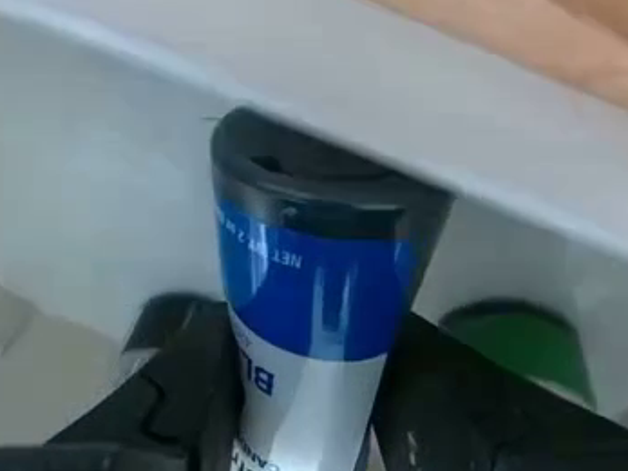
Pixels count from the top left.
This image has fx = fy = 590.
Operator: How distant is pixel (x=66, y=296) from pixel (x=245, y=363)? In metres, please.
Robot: Around 0.111 metres.
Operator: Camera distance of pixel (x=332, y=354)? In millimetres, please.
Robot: Around 77 millimetres.
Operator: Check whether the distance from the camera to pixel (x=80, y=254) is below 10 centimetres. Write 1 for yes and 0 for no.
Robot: 0
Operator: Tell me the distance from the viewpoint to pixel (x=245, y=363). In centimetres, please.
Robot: Around 8.2 centimetres.
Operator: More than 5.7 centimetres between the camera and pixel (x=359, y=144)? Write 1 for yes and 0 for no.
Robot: 1
